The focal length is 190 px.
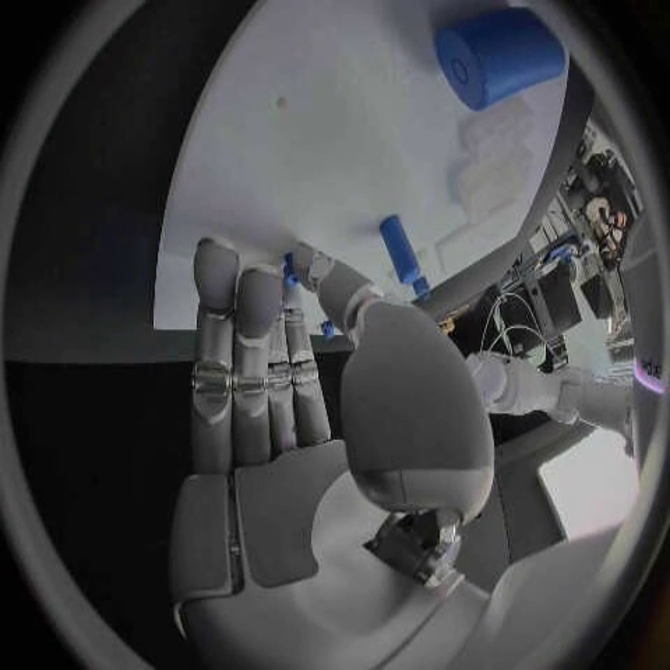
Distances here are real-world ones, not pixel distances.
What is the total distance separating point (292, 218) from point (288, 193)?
0.62 inches

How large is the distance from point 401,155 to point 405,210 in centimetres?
4.5

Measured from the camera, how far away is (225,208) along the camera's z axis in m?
0.07

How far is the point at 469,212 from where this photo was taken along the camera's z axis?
0.479 ft

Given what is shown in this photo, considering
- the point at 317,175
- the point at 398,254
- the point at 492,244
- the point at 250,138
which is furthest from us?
the point at 492,244

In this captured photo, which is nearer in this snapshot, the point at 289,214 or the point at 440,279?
the point at 289,214

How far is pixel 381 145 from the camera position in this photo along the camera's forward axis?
0.08m

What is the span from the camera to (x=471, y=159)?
0.302 feet

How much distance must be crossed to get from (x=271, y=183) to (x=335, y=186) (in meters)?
0.03

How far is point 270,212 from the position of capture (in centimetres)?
8.9

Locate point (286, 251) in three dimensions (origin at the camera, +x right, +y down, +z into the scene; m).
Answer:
(-0.030, -0.044, 0.121)

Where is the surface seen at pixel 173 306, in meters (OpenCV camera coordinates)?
(-0.130, -0.018, 0.122)

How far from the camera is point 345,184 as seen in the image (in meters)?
0.09

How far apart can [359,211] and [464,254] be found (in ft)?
0.72

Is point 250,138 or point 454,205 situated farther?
point 454,205

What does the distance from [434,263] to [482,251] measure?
0.381 feet

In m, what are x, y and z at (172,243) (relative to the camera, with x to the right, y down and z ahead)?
(-0.086, -0.039, 0.076)

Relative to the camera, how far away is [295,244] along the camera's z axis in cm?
11.8

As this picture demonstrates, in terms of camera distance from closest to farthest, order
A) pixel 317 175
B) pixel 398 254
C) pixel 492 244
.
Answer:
pixel 317 175 → pixel 398 254 → pixel 492 244

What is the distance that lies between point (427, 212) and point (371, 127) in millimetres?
95

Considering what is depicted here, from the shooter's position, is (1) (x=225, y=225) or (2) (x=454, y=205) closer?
(1) (x=225, y=225)

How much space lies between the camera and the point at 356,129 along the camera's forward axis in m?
0.07

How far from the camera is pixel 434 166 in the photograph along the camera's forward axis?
97mm
